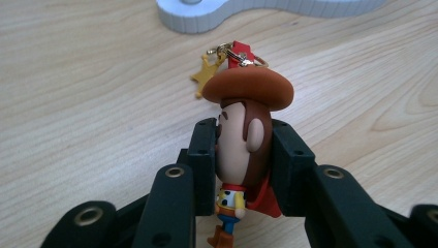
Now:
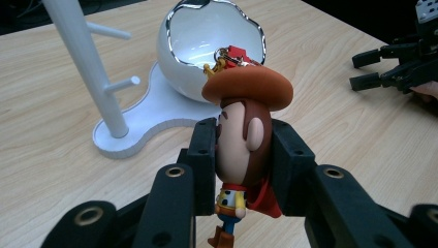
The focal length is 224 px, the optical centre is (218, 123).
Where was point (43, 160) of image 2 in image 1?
[95, 22]
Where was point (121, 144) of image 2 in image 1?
[192, 11]
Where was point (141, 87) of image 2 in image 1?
out of view
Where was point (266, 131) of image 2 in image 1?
on the gripper
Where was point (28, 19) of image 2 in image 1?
out of view
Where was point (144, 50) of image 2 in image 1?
out of view
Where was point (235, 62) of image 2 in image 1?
moved
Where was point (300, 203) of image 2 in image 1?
on the gripper
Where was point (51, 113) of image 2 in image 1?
out of view
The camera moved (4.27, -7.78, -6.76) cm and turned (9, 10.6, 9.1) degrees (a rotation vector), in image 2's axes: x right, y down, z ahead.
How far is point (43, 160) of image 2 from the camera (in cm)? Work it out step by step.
In image 1: (95, 22)
Lens distortion: small
Corrected for the turn = (95, 22) rotated by (-9, -10.6, -9.1) degrees = (30, 77)
Disparity in y = 77 - 160 = -83 px
Pixels from centre = 77 - 123 = -46 px
Depth = (focal length * move down - pixels from centre * move ahead) / disparity = (224 * (-7.78) - (-46) * (-6.76)) / (-83) = (-1742.72 - 310.96) / (-83) = -2053.68 / (-83) = 24.7 cm
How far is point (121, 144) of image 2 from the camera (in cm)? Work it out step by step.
In image 1: (192, 11)
Lens distortion: small
Corrected for the turn = (192, 11) rotated by (-9, -10.6, -9.1) degrees = (137, 57)
Disparity in y = 57 - 144 = -87 px
Pixels from centre = 57 - 123 = -66 px
Depth = (focal length * move down - pixels from centre * move ahead) / disparity = (224 * (-7.78) - (-66) * (-6.76)) / (-87) = (-1742.72 - 446.16) / (-87) = -2188.88 / (-87) = 25.2 cm
